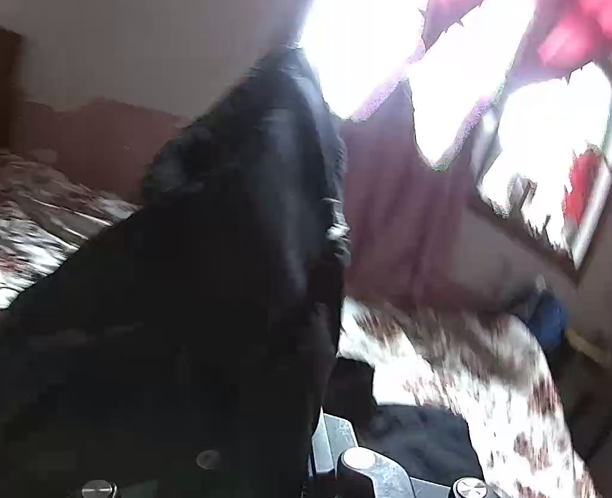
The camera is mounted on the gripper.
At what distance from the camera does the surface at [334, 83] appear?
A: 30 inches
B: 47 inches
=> B
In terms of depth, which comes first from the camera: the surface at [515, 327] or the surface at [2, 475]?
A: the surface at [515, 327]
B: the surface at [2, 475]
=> B
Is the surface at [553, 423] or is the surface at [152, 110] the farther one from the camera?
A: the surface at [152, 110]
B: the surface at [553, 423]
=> A
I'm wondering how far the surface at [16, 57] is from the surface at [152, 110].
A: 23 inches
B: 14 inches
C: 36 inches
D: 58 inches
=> A
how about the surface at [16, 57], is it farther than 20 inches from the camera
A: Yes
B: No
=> A
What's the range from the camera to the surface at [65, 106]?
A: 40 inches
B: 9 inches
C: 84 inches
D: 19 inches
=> A
